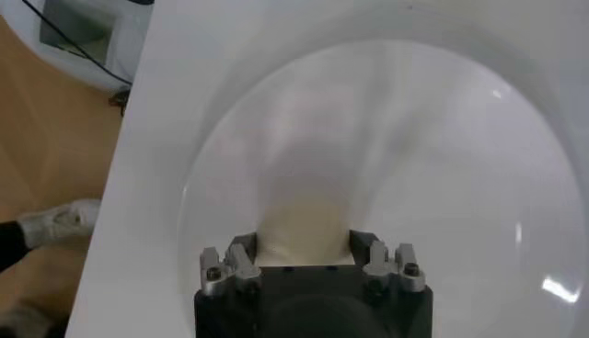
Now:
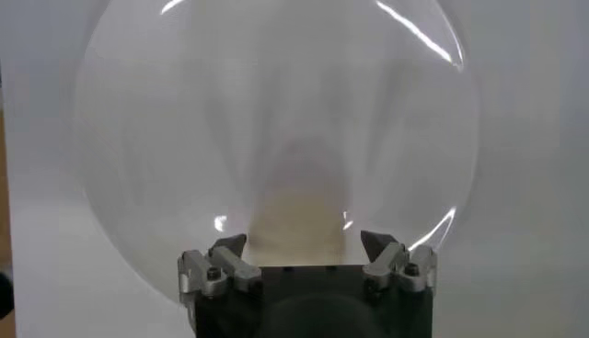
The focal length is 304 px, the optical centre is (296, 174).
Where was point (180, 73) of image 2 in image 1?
[298, 157]
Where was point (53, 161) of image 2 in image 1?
[147, 204]
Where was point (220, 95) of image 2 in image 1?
[329, 188]
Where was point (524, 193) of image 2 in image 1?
out of view
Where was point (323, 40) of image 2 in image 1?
[446, 163]
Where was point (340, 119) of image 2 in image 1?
[439, 244]
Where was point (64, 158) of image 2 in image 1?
[158, 205]
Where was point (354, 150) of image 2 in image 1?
[444, 278]
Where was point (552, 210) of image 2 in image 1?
out of view
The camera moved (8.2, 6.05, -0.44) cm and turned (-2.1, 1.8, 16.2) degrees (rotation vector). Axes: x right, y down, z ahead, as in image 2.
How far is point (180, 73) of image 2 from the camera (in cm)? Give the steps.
Match in image 1: (298, 157)
Lens distortion: small
With the camera's turn undone = (298, 157) rotated by (2.1, -1.8, -16.2) degrees = (282, 147)
Disparity in x = 282 - 180 = 102 px
Pixels from centre = 282 - 296 = -14 px
Depth = (focal length · move right - pixels from centre · move ahead) / disparity = (304 · 8.2 - (-14) · (-0.44)) / 102 = (2492.8 - 6.16) / 102 = 2486.64 / 102 = 24.4 cm
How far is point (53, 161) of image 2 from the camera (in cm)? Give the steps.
Match in image 1: (147, 204)
Lens distortion: small
With the camera's turn undone = (147, 204) rotated by (2.1, -1.8, -16.2) degrees = (149, 235)
Disparity in x = 149 - 53 = 96 px
Pixels from centre = 149 - 296 = -147 px
Depth = (focal length · move right - pixels from centre · move ahead) / disparity = (304 · 8.2 - (-147) · (-0.44)) / 96 = (2492.8 - 64.68) / 96 = 2428.12 / 96 = 25.3 cm
